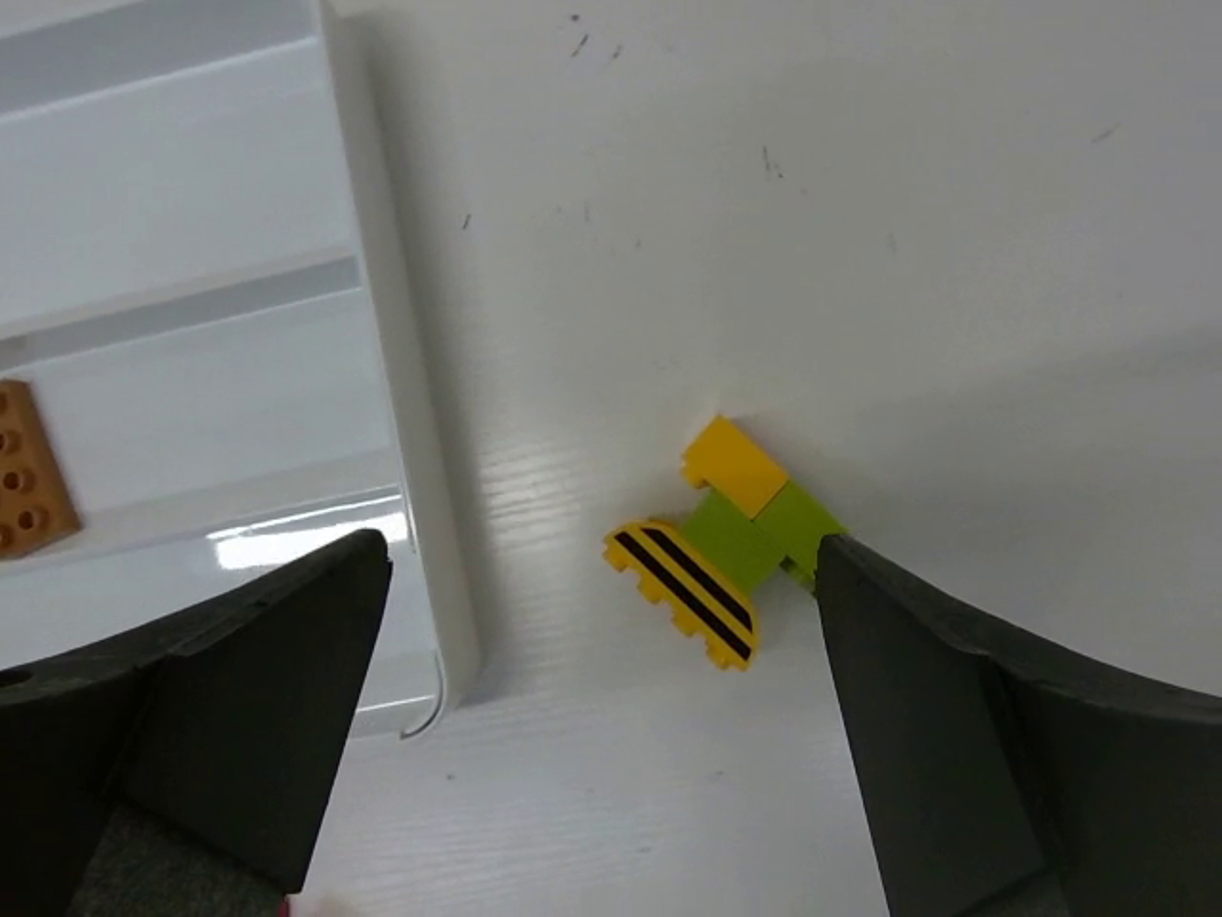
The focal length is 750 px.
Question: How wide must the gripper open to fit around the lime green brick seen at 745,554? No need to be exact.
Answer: About 0.02 m.

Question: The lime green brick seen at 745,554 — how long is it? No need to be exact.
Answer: 0.03 m.

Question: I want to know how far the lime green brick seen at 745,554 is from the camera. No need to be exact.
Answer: 0.24 m.

